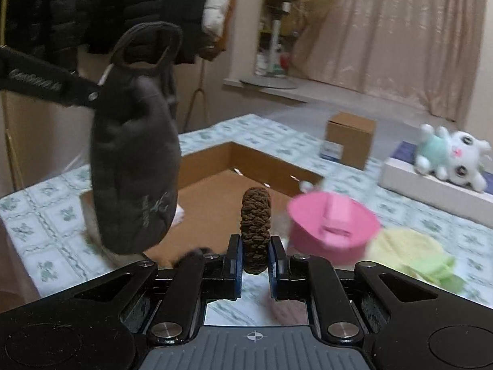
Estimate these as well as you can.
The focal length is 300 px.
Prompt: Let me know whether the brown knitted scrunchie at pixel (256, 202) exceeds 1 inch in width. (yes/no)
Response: no

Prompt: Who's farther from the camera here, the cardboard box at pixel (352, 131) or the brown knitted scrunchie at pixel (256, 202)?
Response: the cardboard box

